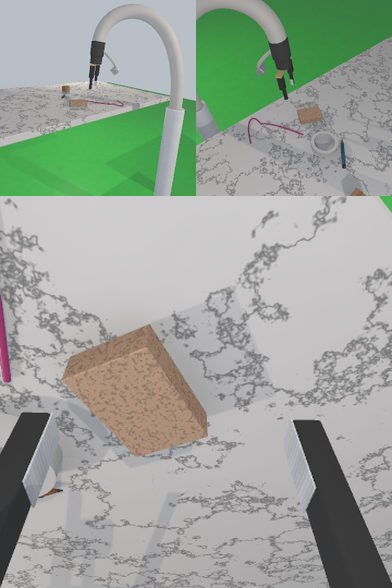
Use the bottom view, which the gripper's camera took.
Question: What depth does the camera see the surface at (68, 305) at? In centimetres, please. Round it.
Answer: Looks like 22 centimetres.

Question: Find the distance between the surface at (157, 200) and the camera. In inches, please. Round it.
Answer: The surface at (157, 200) sits about 7 inches away.

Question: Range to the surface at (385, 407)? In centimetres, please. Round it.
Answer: Roughly 29 centimetres from the viewpoint.

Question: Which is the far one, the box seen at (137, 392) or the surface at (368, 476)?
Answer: The surface at (368, 476), it's more distant.

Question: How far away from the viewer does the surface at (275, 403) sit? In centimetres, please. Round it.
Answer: That's 28 centimetres.

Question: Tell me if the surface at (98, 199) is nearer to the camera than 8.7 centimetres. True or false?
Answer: False

